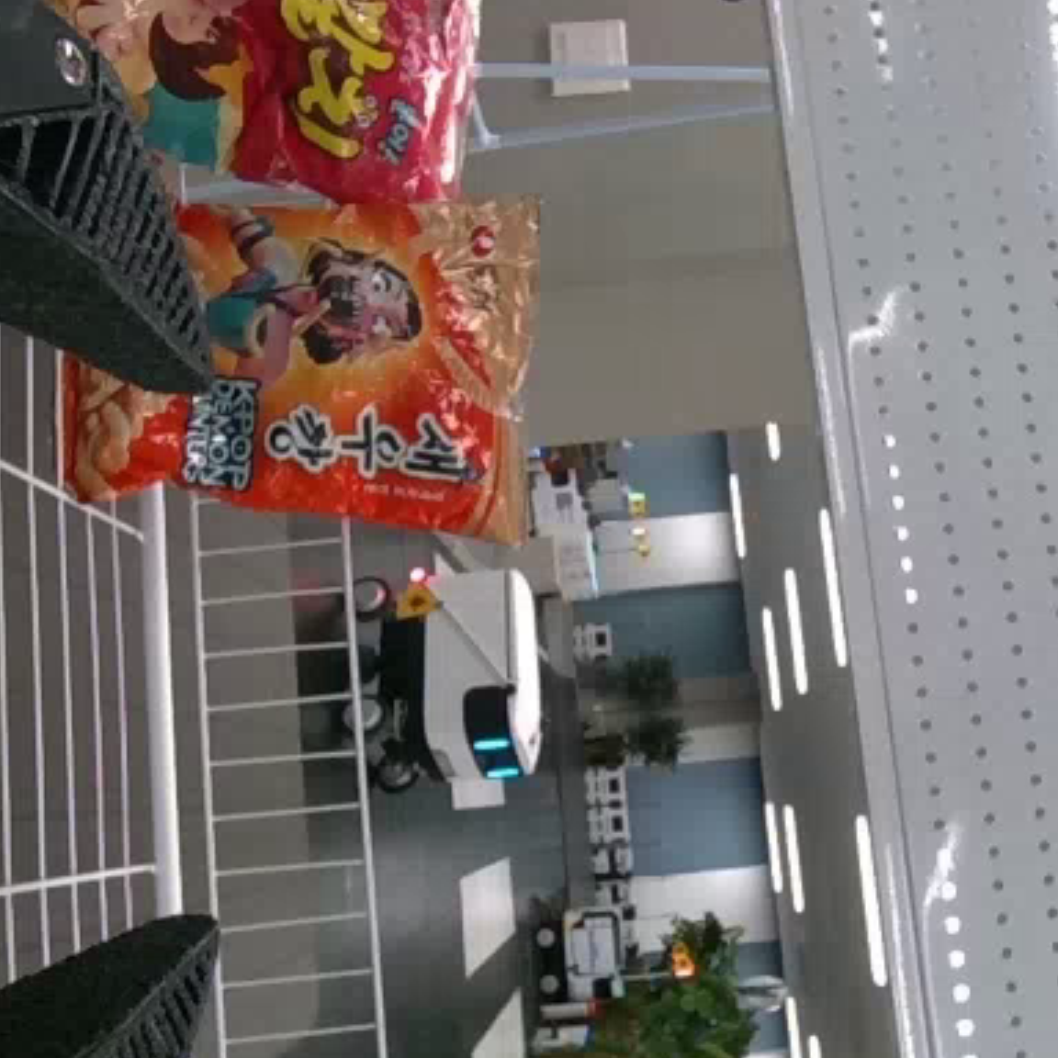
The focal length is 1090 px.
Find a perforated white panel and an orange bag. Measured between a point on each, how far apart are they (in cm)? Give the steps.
Perforated white panel: pixel (1031, 632), depth ~ 53.3 cm
Orange bag: pixel (367, 378), depth ~ 48.6 cm
Difference across the image ~ 33.4 cm
Depth difference = 53.3 - 48.6 = 4.7 cm
Total distance = sqrt(difference across the image**2 + depth difference**2) = sqrt(33.4**2 + 4.7**2) = 33.7 cm
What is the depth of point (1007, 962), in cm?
51.3
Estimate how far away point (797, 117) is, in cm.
56.5
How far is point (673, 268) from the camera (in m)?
1.65
